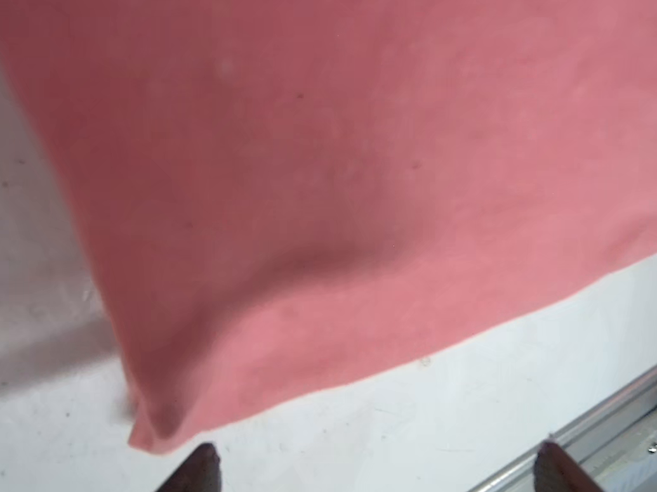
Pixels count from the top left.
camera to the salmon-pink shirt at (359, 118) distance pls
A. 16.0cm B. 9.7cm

B. 9.7cm

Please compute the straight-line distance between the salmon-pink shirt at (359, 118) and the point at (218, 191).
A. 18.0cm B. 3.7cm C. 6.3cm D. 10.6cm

B. 3.7cm

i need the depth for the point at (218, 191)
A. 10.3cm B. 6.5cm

A. 10.3cm

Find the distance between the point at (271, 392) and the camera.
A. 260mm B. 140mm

B. 140mm

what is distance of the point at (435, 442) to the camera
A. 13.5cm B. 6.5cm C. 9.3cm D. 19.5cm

D. 19.5cm

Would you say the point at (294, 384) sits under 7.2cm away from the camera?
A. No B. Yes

A. No

